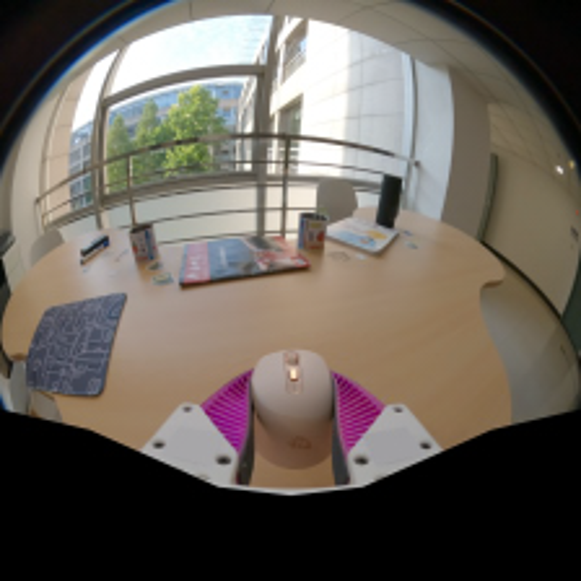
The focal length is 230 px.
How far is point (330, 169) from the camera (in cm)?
179.9
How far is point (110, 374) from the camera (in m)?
0.226
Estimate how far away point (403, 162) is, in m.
1.871
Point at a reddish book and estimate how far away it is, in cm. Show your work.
Location: (221, 258)
Edge pixels: (182, 264), (293, 249)
Size in the image = √((293 - 182)² + (264 - 249)²) = 112 px
Actual size ≈ 26.6 cm
Depth = focal length · actual size / size in the image = 230 · 26.6 / 112 = 54.6 cm
